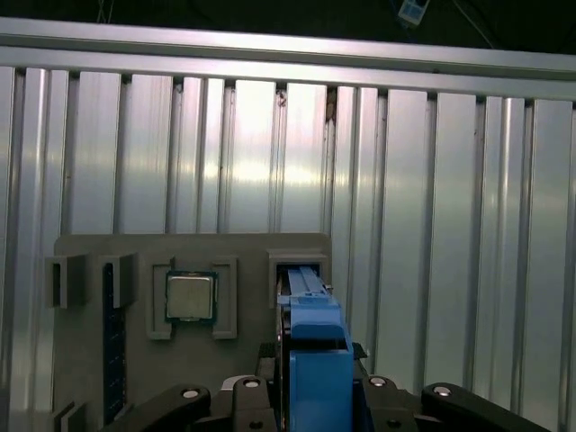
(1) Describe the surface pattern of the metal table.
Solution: It has long parallel grooves running between smooth, shiny silver strips.
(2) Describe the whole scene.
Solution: A gripper with black linkages and a blue part between them reaches over a slotted silver metal surface. A grey fixture with raised holders sits at the lower left, carrying a square chip-like part and a dark strip. The area beyond the metal surface is dark.
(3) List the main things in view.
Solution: Grooved metal surface, grey fixture, square silver chip, dark strip, blue part, black gripper
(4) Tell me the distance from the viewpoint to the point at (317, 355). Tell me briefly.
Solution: Around 0.12m.
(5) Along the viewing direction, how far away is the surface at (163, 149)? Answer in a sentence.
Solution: It's about 0.28m away.
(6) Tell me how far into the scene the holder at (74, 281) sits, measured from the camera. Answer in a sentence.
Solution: It's about 0.25m away.
